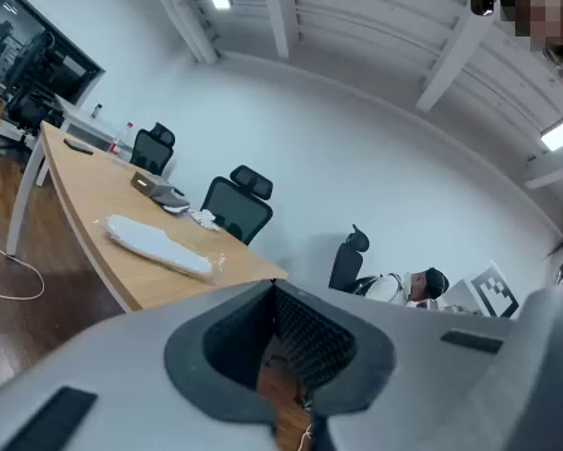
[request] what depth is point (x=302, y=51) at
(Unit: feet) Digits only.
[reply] 5.8
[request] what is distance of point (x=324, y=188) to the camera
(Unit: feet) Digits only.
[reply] 5.9
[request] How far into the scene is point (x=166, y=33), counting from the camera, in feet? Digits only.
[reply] 5.3
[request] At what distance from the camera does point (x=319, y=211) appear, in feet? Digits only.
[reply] 5.9
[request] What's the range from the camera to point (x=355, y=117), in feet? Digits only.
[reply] 5.8
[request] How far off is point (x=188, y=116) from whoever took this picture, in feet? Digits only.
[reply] 6.7
